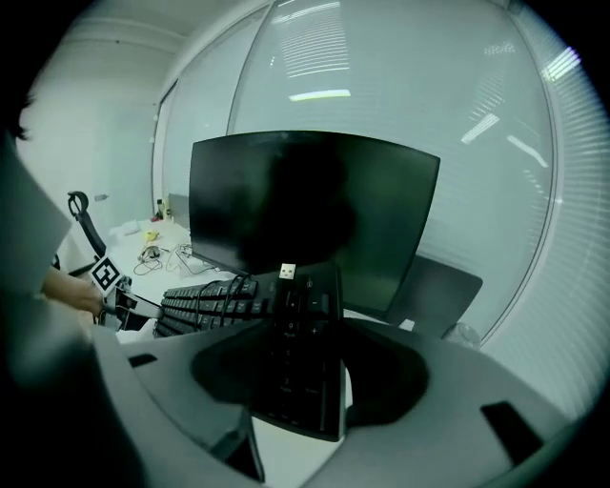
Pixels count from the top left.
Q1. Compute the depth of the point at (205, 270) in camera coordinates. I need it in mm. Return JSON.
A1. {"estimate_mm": 512}

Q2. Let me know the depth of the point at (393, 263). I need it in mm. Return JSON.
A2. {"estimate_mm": 260}

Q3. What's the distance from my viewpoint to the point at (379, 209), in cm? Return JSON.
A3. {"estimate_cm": 24.0}

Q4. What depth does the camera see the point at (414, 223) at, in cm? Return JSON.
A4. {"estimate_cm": 22.9}

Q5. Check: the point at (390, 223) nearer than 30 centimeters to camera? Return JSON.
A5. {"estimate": true}

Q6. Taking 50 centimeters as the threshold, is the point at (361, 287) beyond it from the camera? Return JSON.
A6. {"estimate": false}

